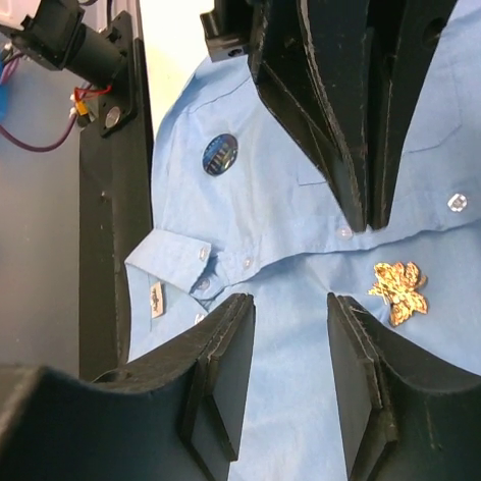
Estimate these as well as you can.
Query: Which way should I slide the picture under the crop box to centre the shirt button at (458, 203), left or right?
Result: Left
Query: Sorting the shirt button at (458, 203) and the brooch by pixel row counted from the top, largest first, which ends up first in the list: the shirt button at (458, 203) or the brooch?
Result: The brooch
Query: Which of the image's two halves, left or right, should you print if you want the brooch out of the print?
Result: Left
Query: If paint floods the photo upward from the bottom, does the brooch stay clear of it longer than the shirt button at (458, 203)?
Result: No
